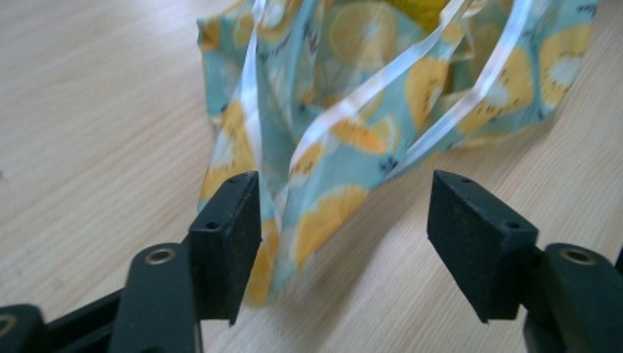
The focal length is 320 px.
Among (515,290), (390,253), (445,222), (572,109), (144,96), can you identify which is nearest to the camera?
(515,290)

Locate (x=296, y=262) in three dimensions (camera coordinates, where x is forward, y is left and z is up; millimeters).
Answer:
(121, 6, -33)

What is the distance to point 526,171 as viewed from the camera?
187 millimetres

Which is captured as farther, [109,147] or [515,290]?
[109,147]

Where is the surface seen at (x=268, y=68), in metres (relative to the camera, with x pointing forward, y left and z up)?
(0.153, 0.021, 0.052)

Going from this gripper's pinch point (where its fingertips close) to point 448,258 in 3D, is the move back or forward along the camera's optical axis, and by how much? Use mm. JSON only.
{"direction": "back", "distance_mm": 23}

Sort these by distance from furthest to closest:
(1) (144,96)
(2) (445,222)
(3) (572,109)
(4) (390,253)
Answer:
(1) (144,96)
(3) (572,109)
(4) (390,253)
(2) (445,222)

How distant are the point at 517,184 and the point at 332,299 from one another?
0.12 meters

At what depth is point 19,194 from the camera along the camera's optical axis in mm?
197

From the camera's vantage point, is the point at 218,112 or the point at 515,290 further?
the point at 218,112

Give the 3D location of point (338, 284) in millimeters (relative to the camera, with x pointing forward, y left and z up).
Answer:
(156, -13, -53)

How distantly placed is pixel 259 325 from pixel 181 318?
0.11 meters

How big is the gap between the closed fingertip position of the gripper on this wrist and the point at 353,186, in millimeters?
18

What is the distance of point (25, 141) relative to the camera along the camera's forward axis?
0.729 ft

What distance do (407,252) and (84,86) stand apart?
10.70 inches

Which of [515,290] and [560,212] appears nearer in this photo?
[515,290]

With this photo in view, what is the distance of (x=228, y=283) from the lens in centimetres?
7.3

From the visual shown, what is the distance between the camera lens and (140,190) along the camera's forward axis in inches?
7.62

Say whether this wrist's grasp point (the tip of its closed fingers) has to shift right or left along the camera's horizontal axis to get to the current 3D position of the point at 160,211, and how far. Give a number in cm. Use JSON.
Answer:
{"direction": "left", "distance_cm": 9.7}

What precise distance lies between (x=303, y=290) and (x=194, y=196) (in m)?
0.09

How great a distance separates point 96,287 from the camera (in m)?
0.16

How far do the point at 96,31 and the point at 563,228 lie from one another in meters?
0.40

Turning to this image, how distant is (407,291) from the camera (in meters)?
0.15

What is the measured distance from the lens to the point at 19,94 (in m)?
0.25

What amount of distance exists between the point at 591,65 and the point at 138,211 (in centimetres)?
33.0

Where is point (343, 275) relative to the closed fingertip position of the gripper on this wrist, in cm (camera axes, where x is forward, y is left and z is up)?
(4.5, -0.6, -4.2)

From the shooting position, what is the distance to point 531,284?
0.218ft
